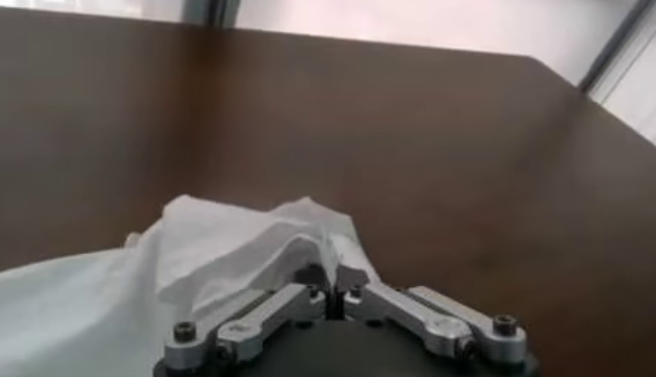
From the viewpoint of this photo, the spot at pixel <223, 59> is 561 mm away.
From the viewpoint of this photo, the spot at pixel <264, 115> is 508 mm away.
From the viewpoint of this photo, the spot at pixel <150, 78> is 485 mm away.
